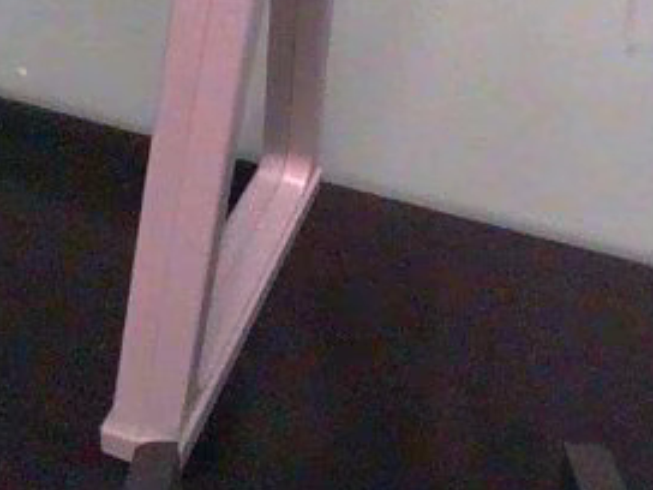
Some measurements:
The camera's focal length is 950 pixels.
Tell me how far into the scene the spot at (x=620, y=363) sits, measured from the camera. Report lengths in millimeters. I'd say 353 mm.
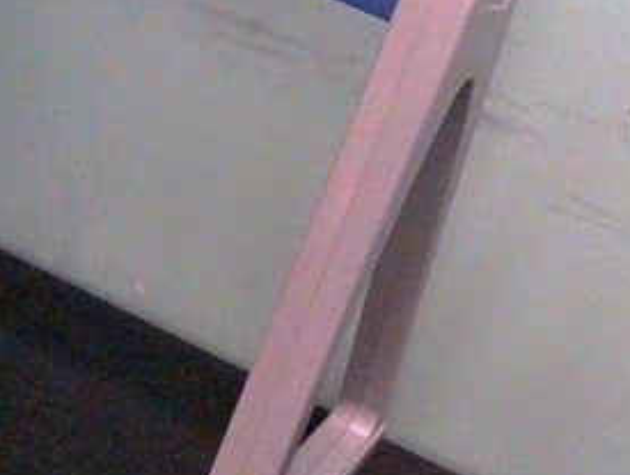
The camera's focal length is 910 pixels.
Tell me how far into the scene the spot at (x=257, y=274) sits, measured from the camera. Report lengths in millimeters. I'd say 458 mm.
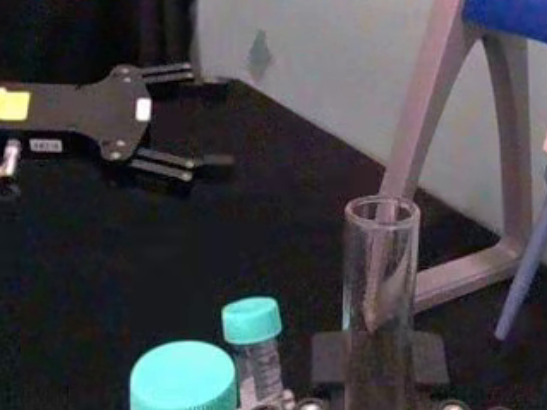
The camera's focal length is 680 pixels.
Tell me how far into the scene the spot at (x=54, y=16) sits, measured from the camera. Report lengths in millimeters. I'd say 965 mm.
